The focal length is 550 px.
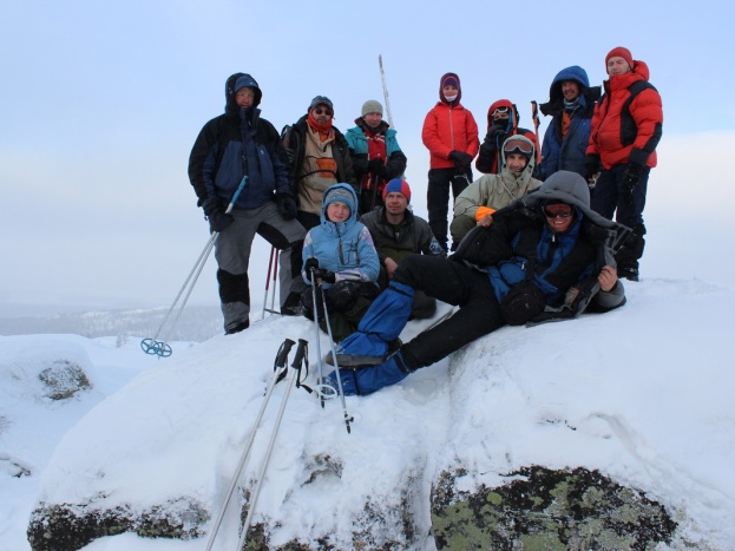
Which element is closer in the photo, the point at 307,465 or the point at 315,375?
the point at 307,465

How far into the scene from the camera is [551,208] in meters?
4.31

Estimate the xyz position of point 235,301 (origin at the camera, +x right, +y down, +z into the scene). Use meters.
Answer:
(-1.45, 0.28, 6.07)

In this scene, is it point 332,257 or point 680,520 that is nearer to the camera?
point 680,520

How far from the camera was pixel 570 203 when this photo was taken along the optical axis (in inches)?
166

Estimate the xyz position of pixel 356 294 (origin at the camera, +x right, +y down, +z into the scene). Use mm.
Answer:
(-94, 168, 4928)

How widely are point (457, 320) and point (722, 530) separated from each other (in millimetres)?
2156

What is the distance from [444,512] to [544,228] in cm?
243

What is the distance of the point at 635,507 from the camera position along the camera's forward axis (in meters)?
2.92

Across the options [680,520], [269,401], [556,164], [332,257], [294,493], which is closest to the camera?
[680,520]

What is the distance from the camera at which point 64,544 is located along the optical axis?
364 cm

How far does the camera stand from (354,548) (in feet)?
10.6

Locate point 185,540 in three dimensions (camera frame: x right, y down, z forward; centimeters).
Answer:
(-115, 167, 350)

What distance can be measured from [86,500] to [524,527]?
9.09 ft

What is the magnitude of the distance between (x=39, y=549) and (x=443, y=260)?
3525mm

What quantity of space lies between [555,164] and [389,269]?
2.58 metres

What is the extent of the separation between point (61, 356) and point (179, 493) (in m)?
11.1

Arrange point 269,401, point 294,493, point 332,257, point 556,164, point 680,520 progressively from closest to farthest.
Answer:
point 680,520
point 294,493
point 269,401
point 332,257
point 556,164

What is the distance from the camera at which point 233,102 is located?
19.6ft

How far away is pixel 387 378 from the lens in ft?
13.9

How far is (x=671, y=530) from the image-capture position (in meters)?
2.84

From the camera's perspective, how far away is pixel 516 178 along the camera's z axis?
18.7 feet

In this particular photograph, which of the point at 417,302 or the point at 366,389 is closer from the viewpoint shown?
the point at 366,389
